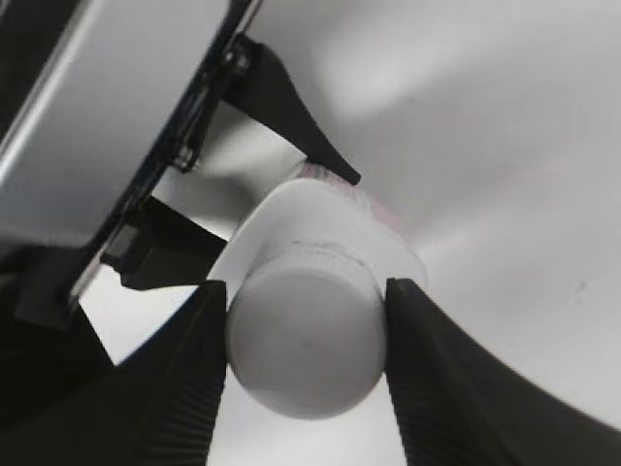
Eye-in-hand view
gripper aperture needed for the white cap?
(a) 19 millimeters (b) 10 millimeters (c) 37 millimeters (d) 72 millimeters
c
